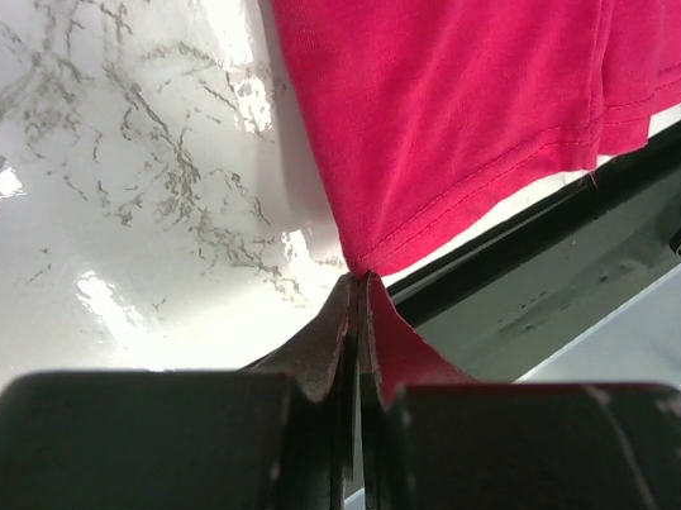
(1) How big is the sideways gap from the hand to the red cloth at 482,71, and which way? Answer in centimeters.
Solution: right 3.9cm
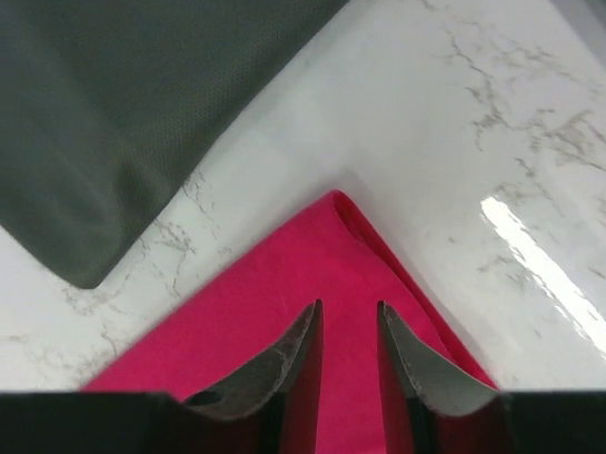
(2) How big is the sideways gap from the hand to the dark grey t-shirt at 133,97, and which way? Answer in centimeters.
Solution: left 8.2cm
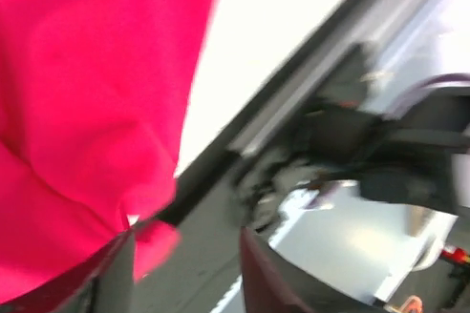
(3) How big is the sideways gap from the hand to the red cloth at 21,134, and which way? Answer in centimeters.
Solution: left 8.8cm
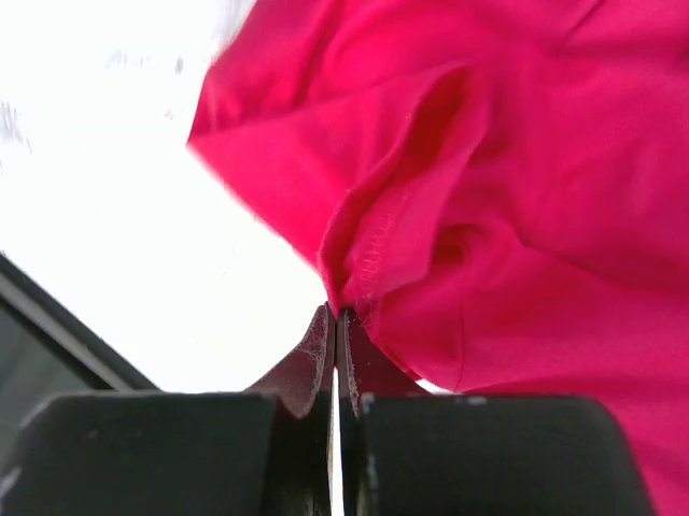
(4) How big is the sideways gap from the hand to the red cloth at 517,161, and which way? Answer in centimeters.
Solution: right 7.8cm
